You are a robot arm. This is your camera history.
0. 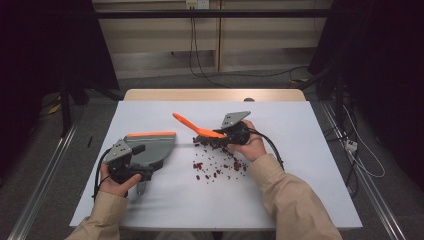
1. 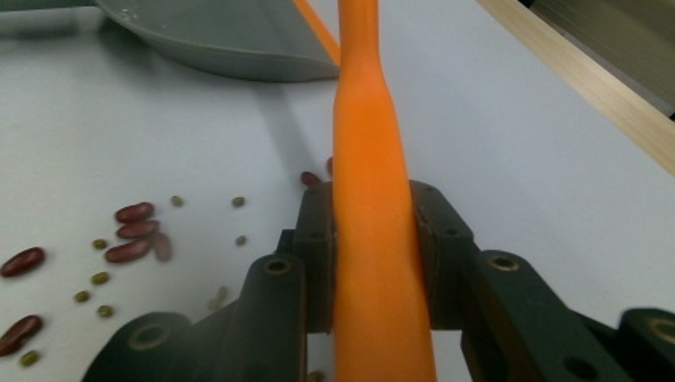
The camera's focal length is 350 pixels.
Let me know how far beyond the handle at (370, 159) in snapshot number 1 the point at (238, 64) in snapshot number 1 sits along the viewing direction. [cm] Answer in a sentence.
With the handle at (370, 159) in snapshot number 1 set to zero depth, the point at (238, 64) in snapshot number 1 sits at 12.2 cm.
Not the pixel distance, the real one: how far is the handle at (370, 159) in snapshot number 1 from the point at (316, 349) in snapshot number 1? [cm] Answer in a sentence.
From the handle at (370, 159) in snapshot number 1 to the point at (316, 349) in snapshot number 1 it is 8.1 cm.
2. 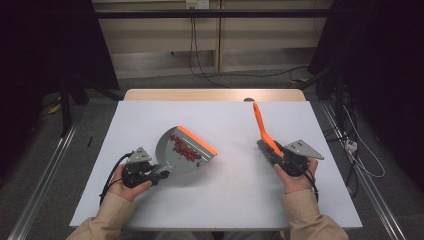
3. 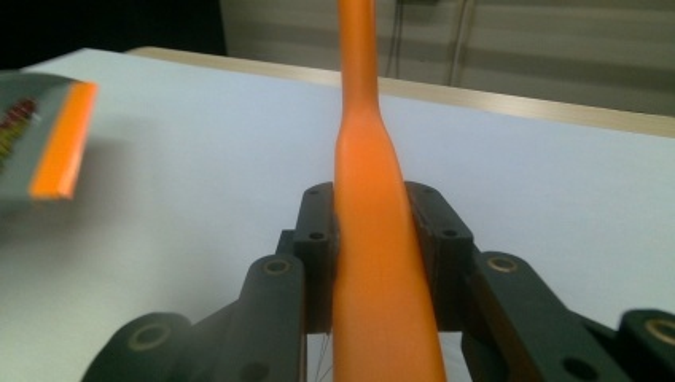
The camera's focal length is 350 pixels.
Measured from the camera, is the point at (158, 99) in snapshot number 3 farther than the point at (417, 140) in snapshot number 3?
yes
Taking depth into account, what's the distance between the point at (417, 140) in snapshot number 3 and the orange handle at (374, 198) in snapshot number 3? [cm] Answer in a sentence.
The segment joining the point at (417, 140) in snapshot number 3 and the orange handle at (374, 198) in snapshot number 3 has a length of 21.5 cm.
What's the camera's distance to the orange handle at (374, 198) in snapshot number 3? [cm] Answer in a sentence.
The orange handle at (374, 198) in snapshot number 3 is at a depth of 9.8 cm.
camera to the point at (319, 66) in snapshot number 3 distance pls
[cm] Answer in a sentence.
The distance from the camera to the point at (319, 66) in snapshot number 3 is 152.8 cm.
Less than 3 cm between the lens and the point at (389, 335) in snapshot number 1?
no
